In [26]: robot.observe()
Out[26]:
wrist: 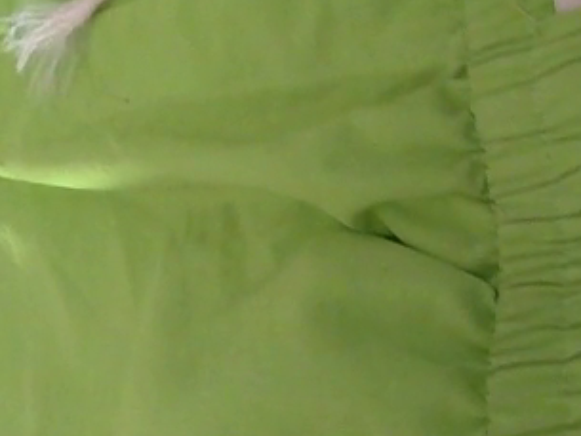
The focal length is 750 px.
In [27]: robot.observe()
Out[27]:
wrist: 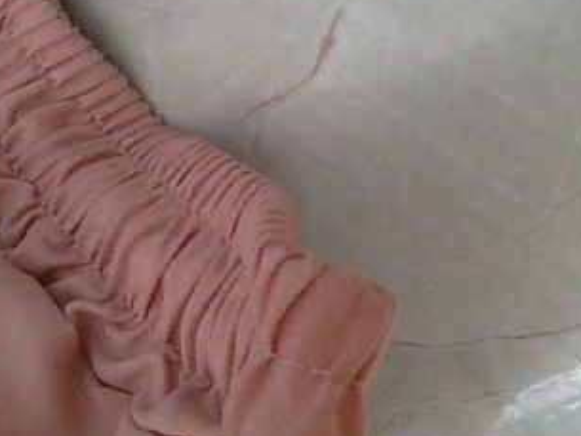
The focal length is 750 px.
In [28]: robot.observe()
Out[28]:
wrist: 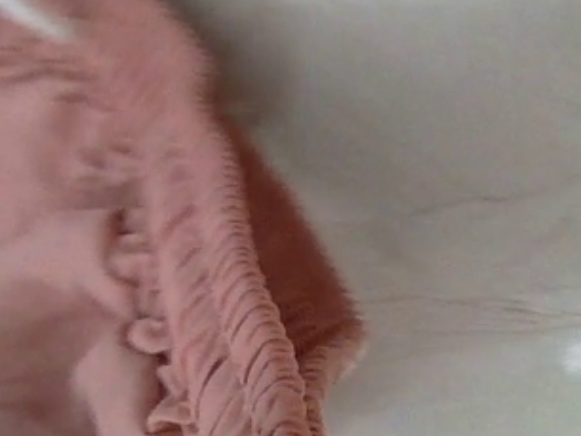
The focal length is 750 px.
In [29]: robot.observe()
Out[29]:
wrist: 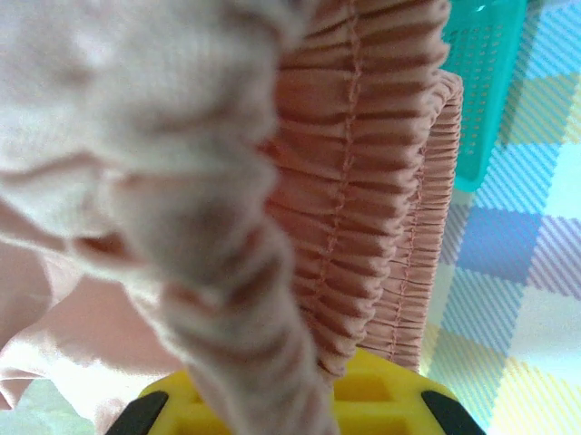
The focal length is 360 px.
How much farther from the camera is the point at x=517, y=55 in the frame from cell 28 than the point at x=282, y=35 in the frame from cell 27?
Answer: 21 mm
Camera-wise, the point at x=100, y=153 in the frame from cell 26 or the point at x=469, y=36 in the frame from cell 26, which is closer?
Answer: the point at x=469, y=36 in the frame from cell 26
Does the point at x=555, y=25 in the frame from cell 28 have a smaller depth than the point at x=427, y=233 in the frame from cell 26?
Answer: yes
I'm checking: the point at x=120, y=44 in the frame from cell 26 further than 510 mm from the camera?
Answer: no
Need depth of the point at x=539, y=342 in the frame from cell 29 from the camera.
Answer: 403 mm
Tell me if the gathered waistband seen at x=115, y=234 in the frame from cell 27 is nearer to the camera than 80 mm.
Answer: no
